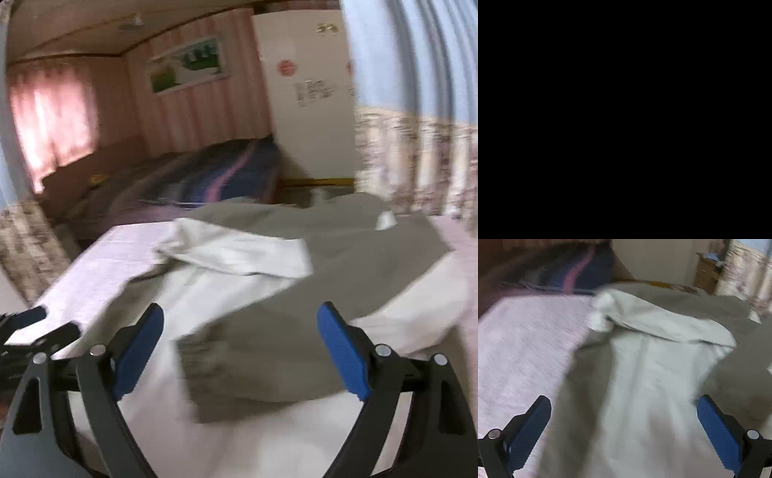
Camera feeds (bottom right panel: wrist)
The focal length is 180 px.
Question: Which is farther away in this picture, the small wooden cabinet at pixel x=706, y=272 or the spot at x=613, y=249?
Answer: the spot at x=613, y=249

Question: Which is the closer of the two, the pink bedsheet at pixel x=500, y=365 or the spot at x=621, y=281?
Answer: the pink bedsheet at pixel x=500, y=365

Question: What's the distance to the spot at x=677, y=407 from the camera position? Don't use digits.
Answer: twenty-four centimetres

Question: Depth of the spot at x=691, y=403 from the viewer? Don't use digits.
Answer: twenty-five centimetres

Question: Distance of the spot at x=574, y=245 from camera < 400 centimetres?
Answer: yep

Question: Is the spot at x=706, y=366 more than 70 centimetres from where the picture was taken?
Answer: nope

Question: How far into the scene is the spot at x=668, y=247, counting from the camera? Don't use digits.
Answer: two hundred seventeen centimetres

